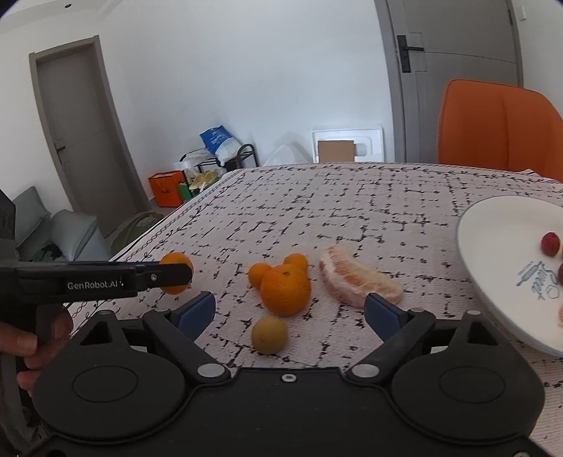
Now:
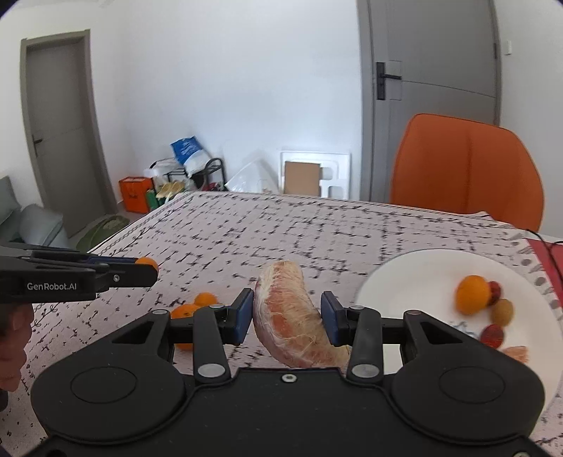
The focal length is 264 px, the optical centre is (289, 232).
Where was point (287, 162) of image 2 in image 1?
[320, 142]
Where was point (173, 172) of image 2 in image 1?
[204, 163]
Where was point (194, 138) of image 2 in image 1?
[222, 127]
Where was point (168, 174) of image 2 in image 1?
[199, 165]
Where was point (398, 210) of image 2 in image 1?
[455, 169]
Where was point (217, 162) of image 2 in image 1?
[249, 149]
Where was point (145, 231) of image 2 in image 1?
[201, 208]
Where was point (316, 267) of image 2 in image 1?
[398, 222]
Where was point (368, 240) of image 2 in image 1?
[438, 195]
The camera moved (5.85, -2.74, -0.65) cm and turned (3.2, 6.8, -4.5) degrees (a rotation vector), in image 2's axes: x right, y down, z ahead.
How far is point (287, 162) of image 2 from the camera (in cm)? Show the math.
Same point in image 1: (320, 142)
Lens distortion: small
Corrected for the turn = (320, 142) rotated by (-3.2, -6.8, 4.5) degrees = (295, 160)
Disparity in x = 295 - 287 = 8 px, too small to triangulate
Estimated depth: about 170.6 cm
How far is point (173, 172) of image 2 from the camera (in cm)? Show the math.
Same point in image 1: (204, 163)
Lens distortion: too large to triangulate
Estimated depth: about 193.2 cm
